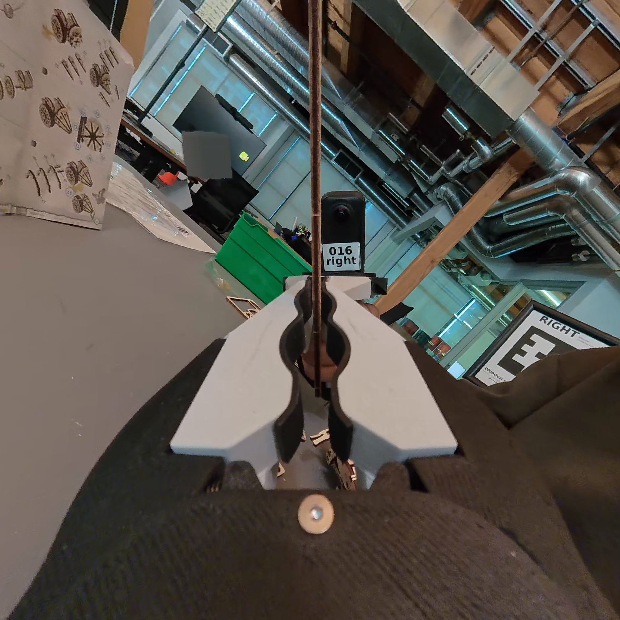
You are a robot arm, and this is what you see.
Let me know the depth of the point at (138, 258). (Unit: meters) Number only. 0.325
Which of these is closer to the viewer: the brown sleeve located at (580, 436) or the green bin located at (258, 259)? brown sleeve
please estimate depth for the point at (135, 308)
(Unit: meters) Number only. 0.243
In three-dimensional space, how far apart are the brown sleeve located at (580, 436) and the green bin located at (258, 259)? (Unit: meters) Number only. 0.493
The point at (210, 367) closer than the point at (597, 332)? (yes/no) Yes
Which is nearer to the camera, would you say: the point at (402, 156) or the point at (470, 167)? point at (470, 167)
